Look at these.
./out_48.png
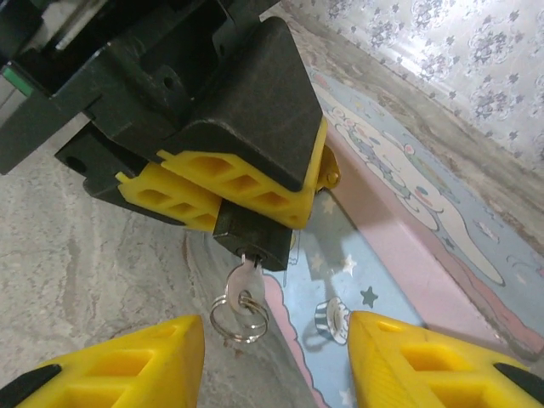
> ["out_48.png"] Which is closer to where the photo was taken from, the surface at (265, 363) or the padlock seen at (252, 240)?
the padlock seen at (252, 240)
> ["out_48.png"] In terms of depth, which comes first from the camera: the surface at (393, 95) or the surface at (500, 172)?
The surface at (500, 172) is in front.
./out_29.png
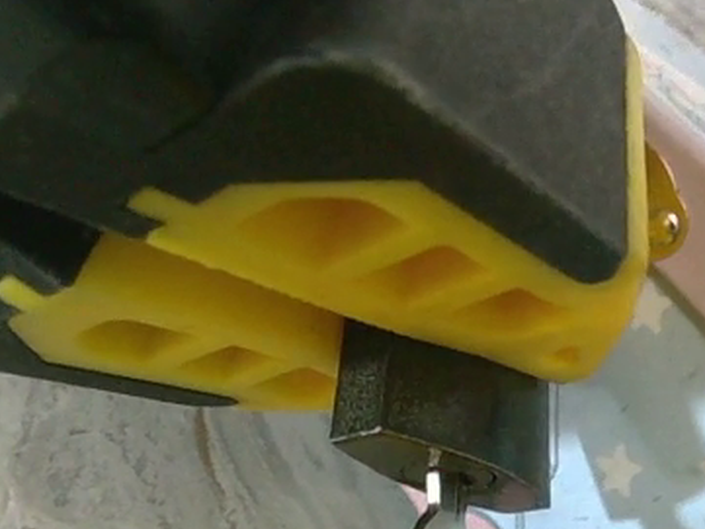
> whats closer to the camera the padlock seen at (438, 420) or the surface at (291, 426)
the padlock seen at (438, 420)
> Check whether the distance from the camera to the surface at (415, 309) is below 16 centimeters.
Yes
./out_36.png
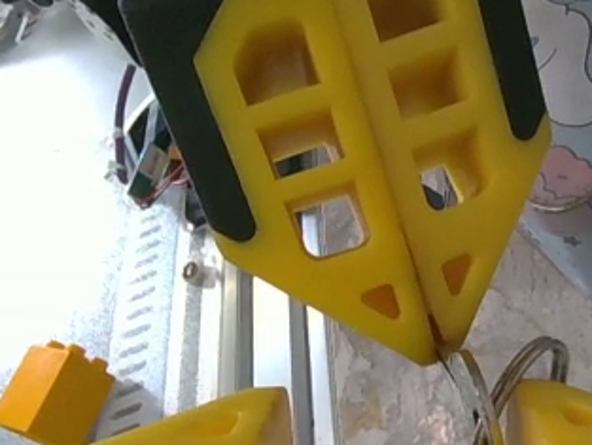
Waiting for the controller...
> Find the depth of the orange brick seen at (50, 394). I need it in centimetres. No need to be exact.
The camera is 36 centimeters from the orange brick seen at (50, 394).
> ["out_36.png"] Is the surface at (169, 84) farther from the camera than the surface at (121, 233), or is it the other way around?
The surface at (121, 233) is further away.
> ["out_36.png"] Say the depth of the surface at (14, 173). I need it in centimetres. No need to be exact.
Estimated at 58 centimeters.
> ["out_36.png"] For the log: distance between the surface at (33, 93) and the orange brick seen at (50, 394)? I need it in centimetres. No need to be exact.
Straight line: 35 centimeters.
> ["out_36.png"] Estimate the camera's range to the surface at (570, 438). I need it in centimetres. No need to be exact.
Close to 7 centimeters.
